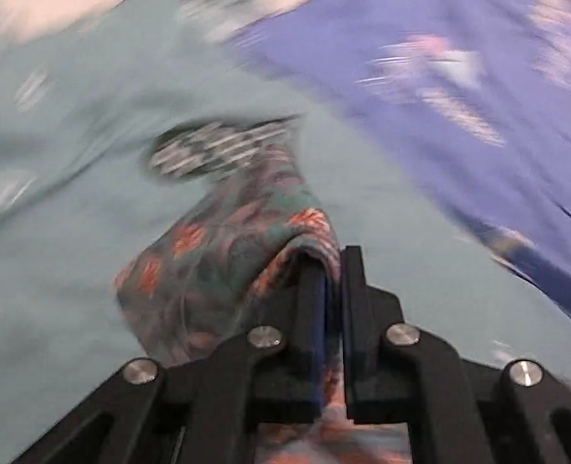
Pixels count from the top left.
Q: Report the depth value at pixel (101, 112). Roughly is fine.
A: About 40cm
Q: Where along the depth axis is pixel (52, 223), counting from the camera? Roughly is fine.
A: About 30cm
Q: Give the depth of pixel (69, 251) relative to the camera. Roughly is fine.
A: About 29cm
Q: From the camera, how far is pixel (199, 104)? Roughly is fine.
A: About 45cm
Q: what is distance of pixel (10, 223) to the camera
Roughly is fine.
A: About 28cm
